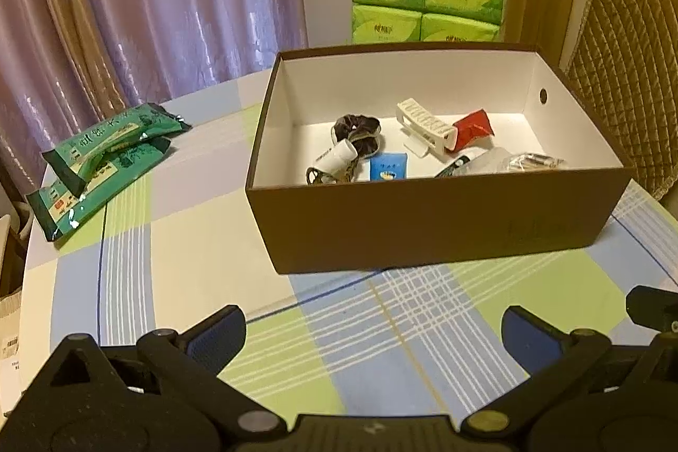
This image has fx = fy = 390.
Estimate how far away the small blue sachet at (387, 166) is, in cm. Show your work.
True size ≈ 4.4 cm
Edge pixels: (369, 167), (406, 165)
Apparent size = √((406 - 369)² + (167 - 165)²) = 37 px
Distance = focal length · true size / apparent size = 390 · 4.4 / 37 = 46.4 cm
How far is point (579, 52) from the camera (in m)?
0.833
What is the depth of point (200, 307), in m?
0.342
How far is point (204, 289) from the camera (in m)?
0.355
